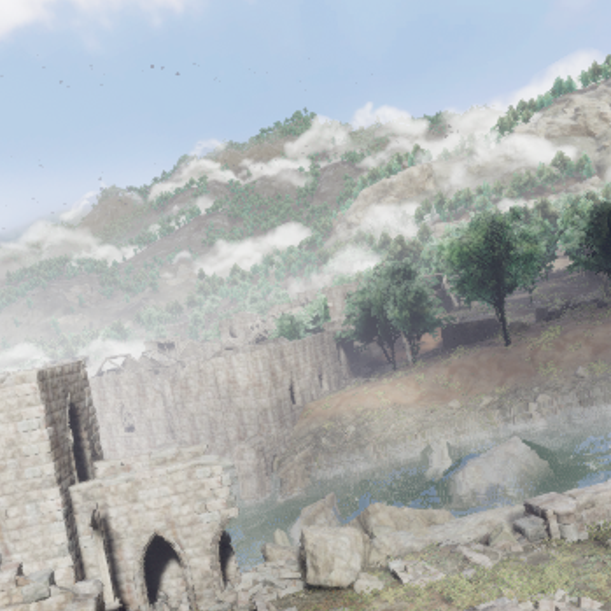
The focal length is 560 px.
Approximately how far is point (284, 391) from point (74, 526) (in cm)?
3041

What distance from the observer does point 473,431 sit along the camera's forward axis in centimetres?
4224

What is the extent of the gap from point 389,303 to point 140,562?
38.9 m

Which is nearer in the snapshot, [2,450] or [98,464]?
[2,450]

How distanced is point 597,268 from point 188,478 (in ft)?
147

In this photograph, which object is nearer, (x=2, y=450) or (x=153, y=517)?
(x=2, y=450)

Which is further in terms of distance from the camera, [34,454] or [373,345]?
[373,345]

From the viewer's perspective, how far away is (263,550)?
24602 mm

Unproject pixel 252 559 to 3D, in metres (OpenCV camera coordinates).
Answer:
(-2.95, 14.09, 30.15)

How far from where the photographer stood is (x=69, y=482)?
2046 cm

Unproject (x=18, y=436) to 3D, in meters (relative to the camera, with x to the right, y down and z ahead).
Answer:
(-10.17, 4.71, 19.15)

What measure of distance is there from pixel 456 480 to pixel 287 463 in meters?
14.5

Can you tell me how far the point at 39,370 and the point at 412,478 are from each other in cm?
2561

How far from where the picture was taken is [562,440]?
38.0 metres

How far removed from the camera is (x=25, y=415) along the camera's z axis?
62.8ft

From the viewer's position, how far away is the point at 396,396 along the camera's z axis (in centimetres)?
4983

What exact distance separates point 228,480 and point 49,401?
285 inches

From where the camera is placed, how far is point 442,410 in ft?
154

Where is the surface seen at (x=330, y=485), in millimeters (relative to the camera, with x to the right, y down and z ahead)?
(1632, 12872, 39059)

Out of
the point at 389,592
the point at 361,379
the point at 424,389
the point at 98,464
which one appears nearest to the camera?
the point at 389,592

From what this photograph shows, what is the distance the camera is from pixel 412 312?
5704cm

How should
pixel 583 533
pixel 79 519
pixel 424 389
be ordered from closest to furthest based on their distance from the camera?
pixel 583 533
pixel 79 519
pixel 424 389

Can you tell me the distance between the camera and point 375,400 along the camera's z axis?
49888 mm
